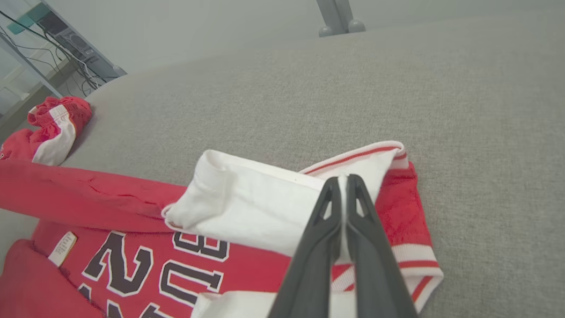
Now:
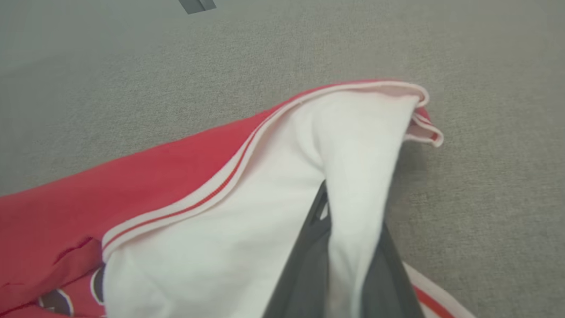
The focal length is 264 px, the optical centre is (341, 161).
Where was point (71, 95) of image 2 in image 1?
[233, 107]
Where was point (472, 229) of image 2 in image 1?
out of view
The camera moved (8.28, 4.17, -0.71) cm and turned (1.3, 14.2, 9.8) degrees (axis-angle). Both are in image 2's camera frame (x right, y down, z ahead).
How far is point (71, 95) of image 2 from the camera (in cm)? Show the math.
Match in image 1: (233, 107)
Lens distortion: too large to triangulate
Depth ≈ 26.1 cm
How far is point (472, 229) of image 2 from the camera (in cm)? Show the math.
Match in image 1: out of view, so can't triangulate
Depth ≈ 12.6 cm
